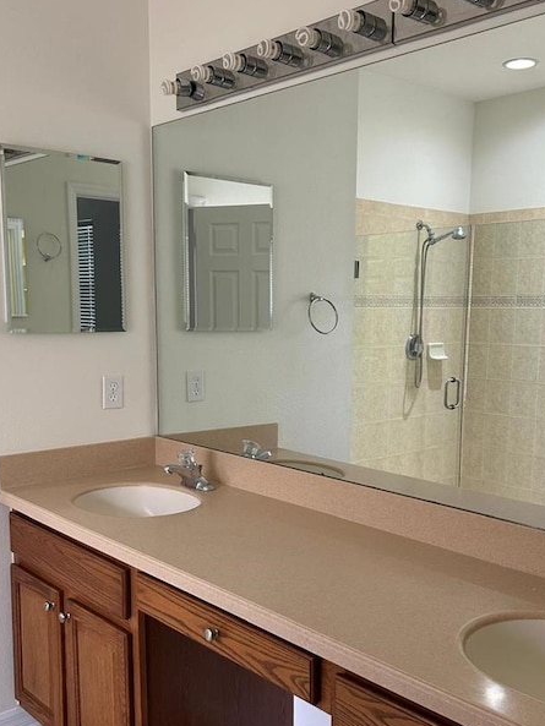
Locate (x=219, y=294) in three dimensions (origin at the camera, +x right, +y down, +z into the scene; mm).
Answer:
(-167, -218, 2517)

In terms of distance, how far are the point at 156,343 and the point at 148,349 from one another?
0.03m

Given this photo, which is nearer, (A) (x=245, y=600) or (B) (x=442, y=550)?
(A) (x=245, y=600)

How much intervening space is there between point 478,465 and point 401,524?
266mm

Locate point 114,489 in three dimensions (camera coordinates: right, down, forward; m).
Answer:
(-0.49, 0.39, 2.39)

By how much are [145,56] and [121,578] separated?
167 centimetres

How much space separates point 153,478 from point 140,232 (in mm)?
807

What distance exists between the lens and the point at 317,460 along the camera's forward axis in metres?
2.15

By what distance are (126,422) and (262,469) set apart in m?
0.56

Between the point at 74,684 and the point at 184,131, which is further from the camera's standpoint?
the point at 184,131

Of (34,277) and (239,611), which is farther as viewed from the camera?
(34,277)

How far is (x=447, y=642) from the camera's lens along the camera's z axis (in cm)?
127

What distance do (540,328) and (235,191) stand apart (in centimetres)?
116

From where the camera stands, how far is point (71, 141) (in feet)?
8.00

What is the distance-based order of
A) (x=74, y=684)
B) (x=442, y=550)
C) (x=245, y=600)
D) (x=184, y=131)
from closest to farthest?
(x=245, y=600) < (x=442, y=550) < (x=74, y=684) < (x=184, y=131)

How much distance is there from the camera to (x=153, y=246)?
263 centimetres

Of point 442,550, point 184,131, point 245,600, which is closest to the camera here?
point 245,600

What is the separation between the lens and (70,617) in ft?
6.85

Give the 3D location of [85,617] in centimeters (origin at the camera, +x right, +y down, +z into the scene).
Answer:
(-49, 67, 202)

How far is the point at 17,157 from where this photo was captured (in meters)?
2.32

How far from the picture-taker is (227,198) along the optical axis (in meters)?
2.47

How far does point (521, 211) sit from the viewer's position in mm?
1632

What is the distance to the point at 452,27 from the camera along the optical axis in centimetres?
171
